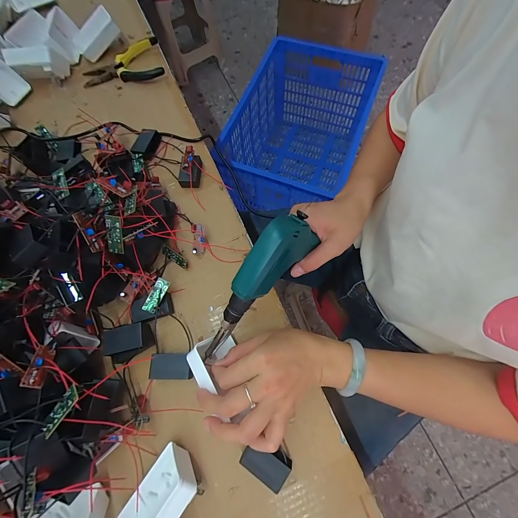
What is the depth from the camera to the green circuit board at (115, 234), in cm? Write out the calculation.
Edge pixels: (113, 215), (116, 254)
Physical span across the view ≈ 4.3 cm
Apparent span = √((116 − 113)² + (254 − 215)²) = 39 px
Focal length ≈ 250 px
Depth = focal length × physical span / apparent span = 250 × 4.3 / 39 = 27.6 cm
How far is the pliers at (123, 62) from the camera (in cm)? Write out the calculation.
Edge pixels: (83, 87), (163, 68)
Physical span across the view ≈ 15.4 cm
Apparent span = √((163 − 83)² + (87 − 68)²) = 82 px
Depth = focal length × physical span / apparent span = 250 × 15.4 / 82 = 47.0 cm
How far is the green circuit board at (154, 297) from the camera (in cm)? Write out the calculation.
Edge pixels: (165, 279), (147, 312)
Physical span across the view ≈ 4.7 cm
Apparent span = √((165 − 147)² + (312 − 279)²) = 38 px
Depth = focal length × physical span / apparent span = 250 × 4.7 / 38 = 30.9 cm
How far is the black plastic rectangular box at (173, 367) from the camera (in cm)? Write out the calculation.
Edge pixels: (149, 371), (191, 371)
Physical span across the view ≈ 5.1 cm
Apparent span = 191 − 149 = 42 px
Depth = focal length × physical span / apparent span = 250 × 5.1 / 42 = 30.4 cm
